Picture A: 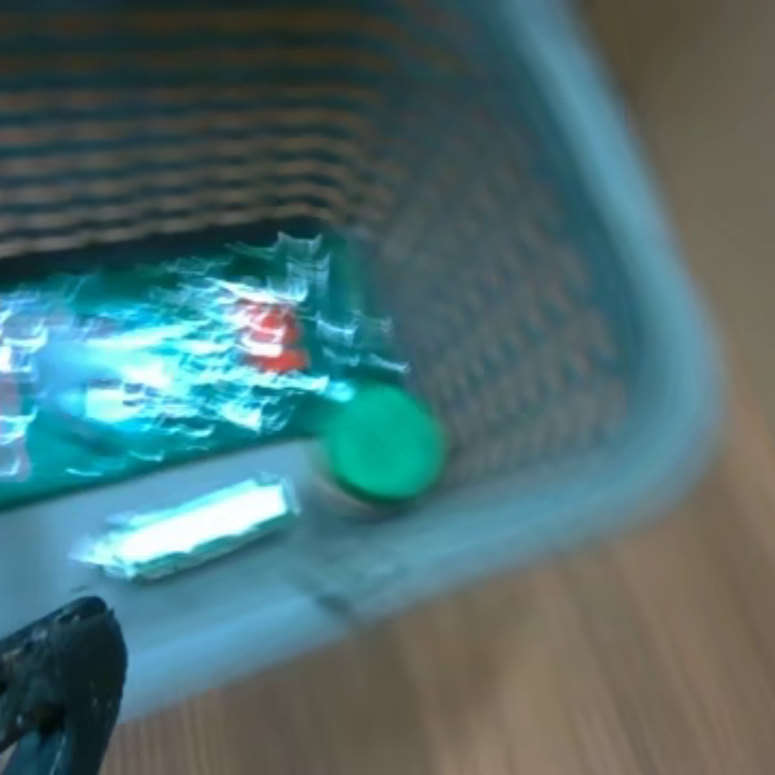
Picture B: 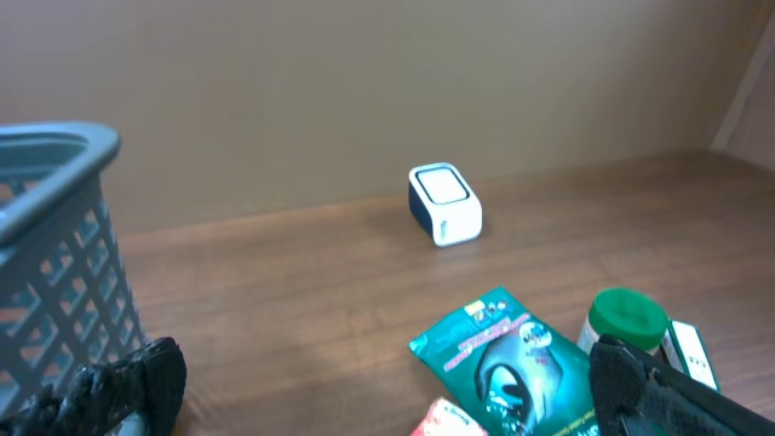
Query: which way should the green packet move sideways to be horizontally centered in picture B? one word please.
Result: Left
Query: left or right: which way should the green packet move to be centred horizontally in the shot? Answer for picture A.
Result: Right
